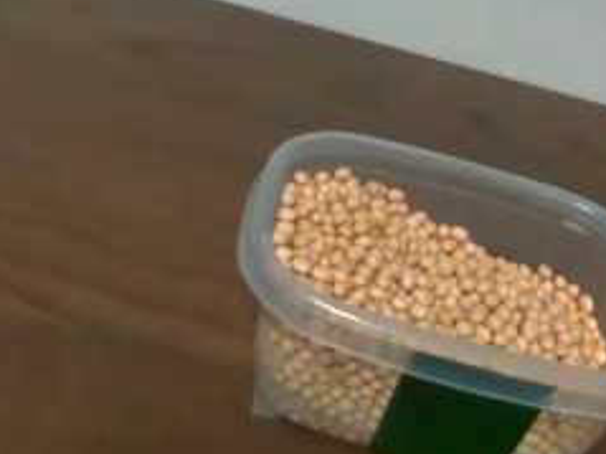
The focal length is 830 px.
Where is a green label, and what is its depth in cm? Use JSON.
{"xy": [452, 429], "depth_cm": 27.8}
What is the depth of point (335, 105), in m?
0.516
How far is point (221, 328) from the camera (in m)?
0.334
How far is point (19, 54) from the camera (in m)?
0.486
